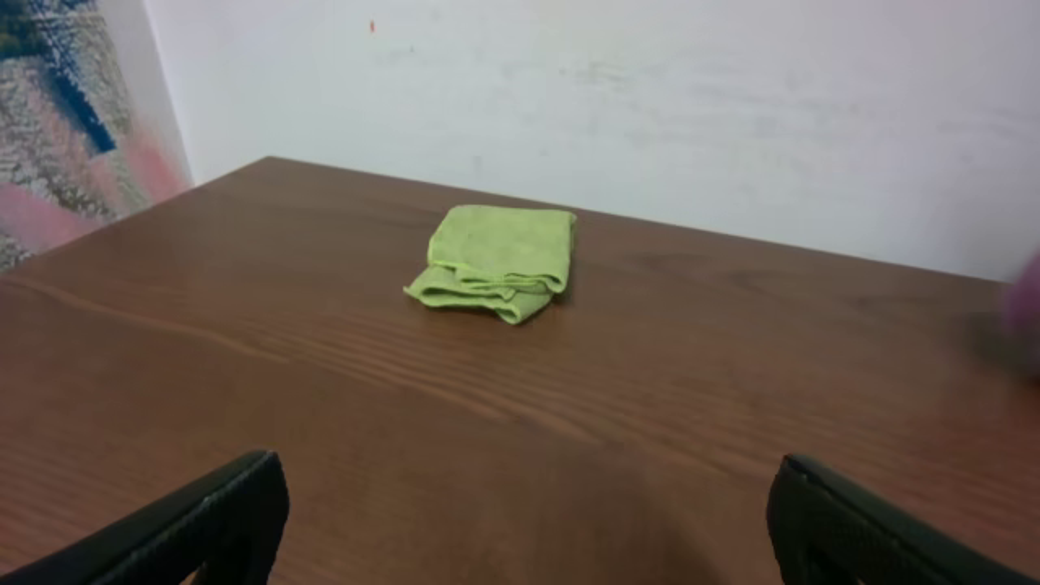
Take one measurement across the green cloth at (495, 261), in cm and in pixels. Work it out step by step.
Actual span ≈ 11.7 cm
Endpoints: (428, 253), (568, 271)
Span in the image = sqrt((568 - 428)^2 + (271 - 253)^2) = 141 px
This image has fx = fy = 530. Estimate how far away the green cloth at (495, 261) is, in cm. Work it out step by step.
Distance from the camera = focal length * actual span / span in the image = 530 * 11.7 / 141 = 44.0 cm
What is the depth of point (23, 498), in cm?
27.0
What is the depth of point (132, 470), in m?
0.287
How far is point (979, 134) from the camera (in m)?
0.501
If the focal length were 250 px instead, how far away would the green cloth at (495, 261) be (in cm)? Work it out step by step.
Distance from the camera = focal length * actual span / span in the image = 250 * 11.7 / 141 = 20.7 cm
